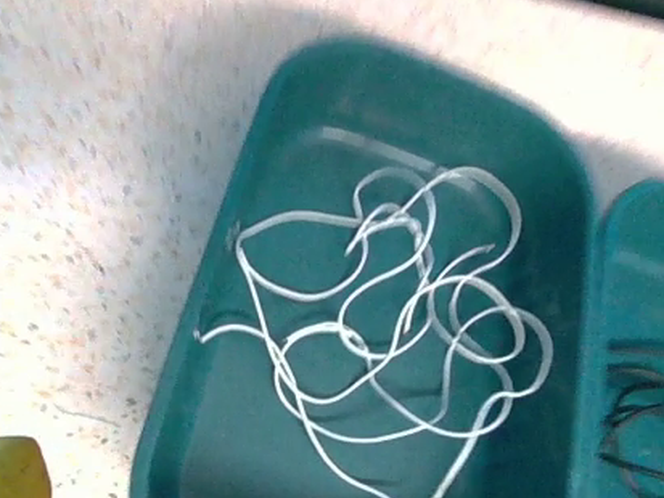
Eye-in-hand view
Could you tell me how far apart point (221, 130) and point (275, 236) really are? Answer in a sentence.
Answer:
The distance from point (221, 130) to point (275, 236) is 6.4 centimeters.
Could you tell me how far apart point (108, 140) and point (108, 50) really are? Answer in a sentence.
Answer:
The distance from point (108, 140) to point (108, 50) is 5.2 centimeters.
Could you tell me how far apart point (348, 434) and point (21, 193) really are? Answer in a sentence.
Answer:
The distance from point (348, 434) to point (21, 193) is 18.2 centimeters.
Is point (21, 193) less than 10 centimeters from the camera?
Answer:
no
depth from camera for point (108, 50)
Answer in a sentence.
Answer:
From the viewpoint of this photo, point (108, 50) is 31.9 centimeters away.
Camera distance of point (275, 236)? Answer in a sentence.
Answer:
Point (275, 236) sits 30.5 centimeters from the camera.
Point (348, 434) — depth? Answer in a sentence.
Answer:
Point (348, 434) appears at a camera distance of 28.3 centimeters.
